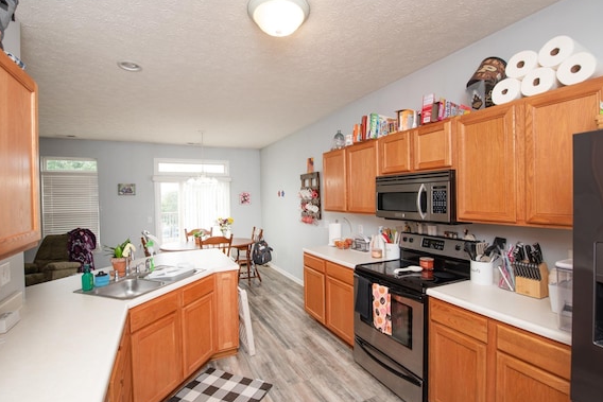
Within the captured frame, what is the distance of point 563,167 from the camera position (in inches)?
62.3

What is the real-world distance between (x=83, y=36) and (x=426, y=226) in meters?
3.07

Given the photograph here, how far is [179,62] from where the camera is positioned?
2476 mm

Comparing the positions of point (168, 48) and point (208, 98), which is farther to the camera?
point (208, 98)

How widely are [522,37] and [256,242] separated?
13.4ft

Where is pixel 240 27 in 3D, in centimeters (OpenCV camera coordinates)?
(-42, -119, 201)

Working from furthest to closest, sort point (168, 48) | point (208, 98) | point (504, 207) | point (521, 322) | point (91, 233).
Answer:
point (91, 233)
point (208, 98)
point (168, 48)
point (504, 207)
point (521, 322)

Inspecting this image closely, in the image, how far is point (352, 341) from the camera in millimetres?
2778

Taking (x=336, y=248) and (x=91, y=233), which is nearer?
(x=336, y=248)

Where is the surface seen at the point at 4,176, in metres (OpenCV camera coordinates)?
(-0.97, -0.08, 0.94)

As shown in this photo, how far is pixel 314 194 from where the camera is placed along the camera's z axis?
448 centimetres

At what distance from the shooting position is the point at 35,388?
1.02 m

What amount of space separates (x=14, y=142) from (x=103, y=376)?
0.91 metres

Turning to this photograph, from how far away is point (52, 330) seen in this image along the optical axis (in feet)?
4.76

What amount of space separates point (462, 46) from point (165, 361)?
3268 mm

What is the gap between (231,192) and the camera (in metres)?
6.60

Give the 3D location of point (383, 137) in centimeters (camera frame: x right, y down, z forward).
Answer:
(77, -60, 279)

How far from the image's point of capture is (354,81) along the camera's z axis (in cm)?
301

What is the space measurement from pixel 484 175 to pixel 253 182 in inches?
212

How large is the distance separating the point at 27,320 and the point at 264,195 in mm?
5239

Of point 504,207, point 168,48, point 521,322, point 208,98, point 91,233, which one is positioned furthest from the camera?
point 91,233

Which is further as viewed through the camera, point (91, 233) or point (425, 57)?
point (91, 233)

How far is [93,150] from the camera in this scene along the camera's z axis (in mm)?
5382
